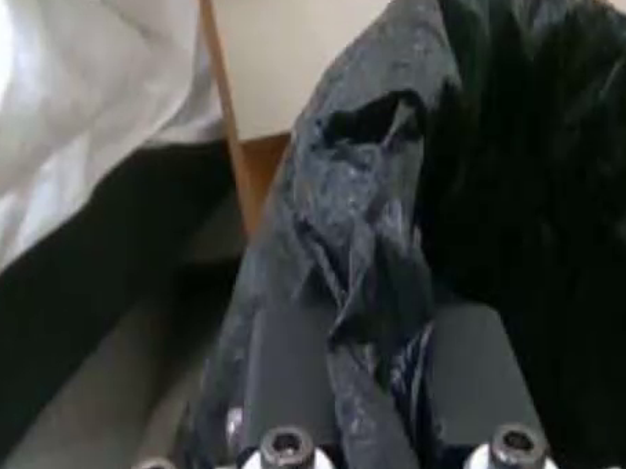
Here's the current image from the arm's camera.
Camera-to-point at x=371, y=122 range?
Answer: Around 14.1 centimeters.
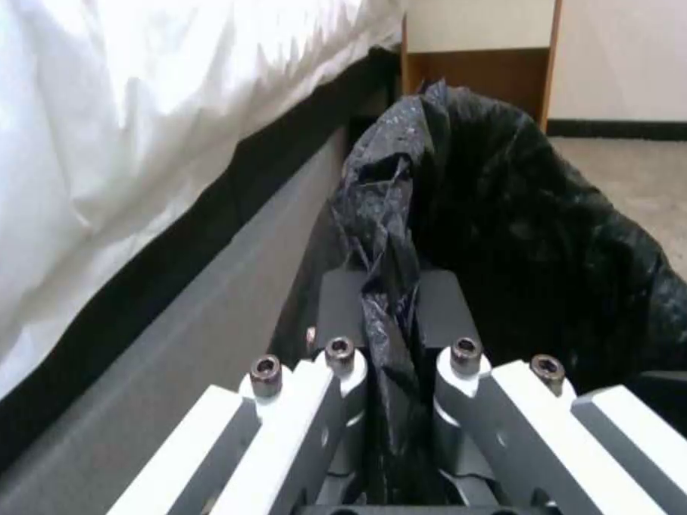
Camera-to-point at x=53, y=396 range?
Answer: Around 34.8 centimeters.
